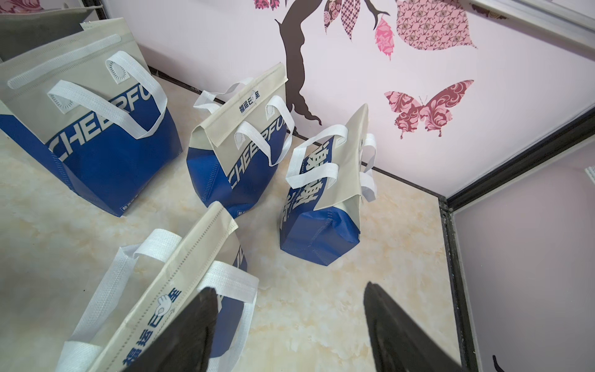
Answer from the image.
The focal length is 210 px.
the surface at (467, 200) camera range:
641 millimeters
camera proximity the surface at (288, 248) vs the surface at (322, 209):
The surface at (322, 209)
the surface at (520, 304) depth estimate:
442 millimeters
